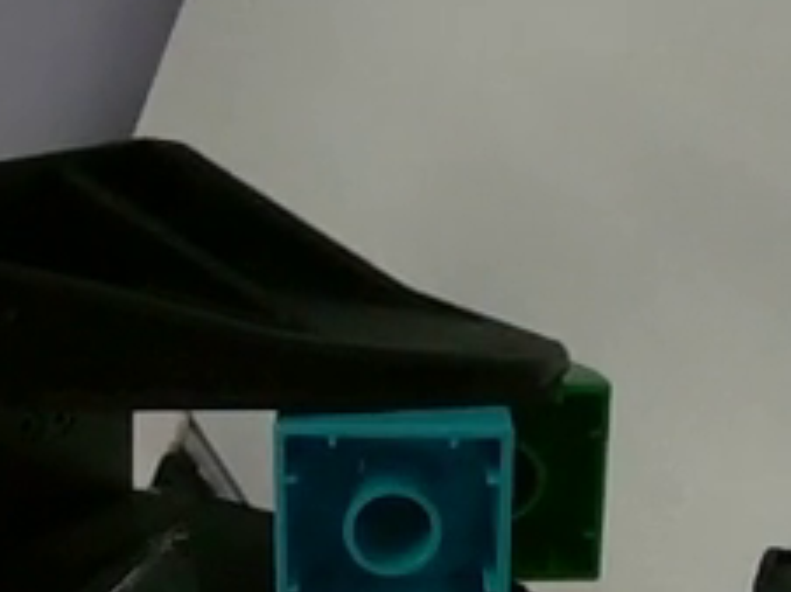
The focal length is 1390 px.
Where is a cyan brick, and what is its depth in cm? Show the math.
Location: (393, 527)
Edges: (274, 527), (509, 527)
Size in the image = 509 - 274 = 235 px
Real size ~ 3.1 cm
Distance from the camera = focal length * real size / size in the image = 1390 * 3.1 / 235 = 18.3 cm
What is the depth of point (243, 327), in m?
0.18
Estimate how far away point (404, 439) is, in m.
0.18
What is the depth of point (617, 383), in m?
0.47
